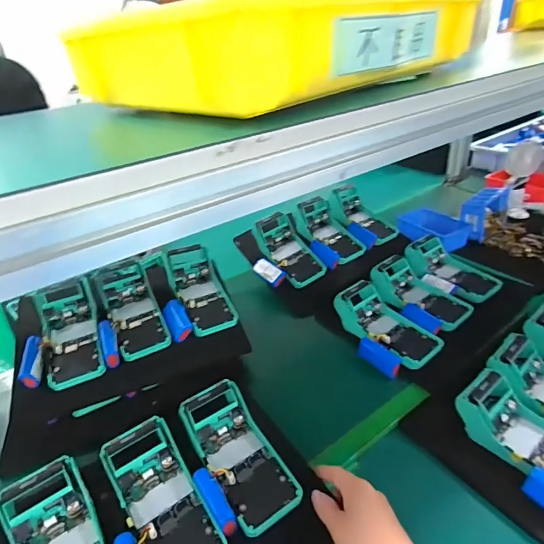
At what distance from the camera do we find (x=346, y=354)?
26.03 inches

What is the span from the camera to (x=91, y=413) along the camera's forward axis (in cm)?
56.3

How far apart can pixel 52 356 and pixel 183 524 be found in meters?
0.310

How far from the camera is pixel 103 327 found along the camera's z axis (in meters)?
0.586

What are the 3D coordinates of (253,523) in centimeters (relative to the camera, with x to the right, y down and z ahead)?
(-1.9, 26.2, 40.4)

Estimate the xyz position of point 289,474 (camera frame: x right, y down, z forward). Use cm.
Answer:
(1.9, 23.0, 43.9)

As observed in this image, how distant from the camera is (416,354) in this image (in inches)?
23.06

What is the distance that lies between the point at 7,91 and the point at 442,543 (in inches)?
38.31

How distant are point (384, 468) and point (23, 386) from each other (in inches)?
19.67

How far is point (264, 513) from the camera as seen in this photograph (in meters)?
0.412

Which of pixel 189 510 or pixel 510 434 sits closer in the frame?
pixel 189 510

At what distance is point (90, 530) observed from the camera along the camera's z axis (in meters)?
0.417

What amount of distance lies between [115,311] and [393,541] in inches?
19.72

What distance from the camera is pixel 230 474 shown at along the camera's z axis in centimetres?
44.7

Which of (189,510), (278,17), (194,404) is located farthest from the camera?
(194,404)

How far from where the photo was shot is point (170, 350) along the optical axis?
1.997 feet

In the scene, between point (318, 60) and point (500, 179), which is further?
point (500, 179)

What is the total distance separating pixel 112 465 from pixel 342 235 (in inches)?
24.13

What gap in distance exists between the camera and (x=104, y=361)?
1.844 feet

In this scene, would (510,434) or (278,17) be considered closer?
(278,17)

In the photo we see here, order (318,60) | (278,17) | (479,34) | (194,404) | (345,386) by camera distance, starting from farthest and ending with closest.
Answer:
(479,34) > (345,386) > (194,404) > (318,60) > (278,17)

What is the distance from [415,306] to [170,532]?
1.645 ft

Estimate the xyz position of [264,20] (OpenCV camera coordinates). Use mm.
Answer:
(-5, -169, 261)
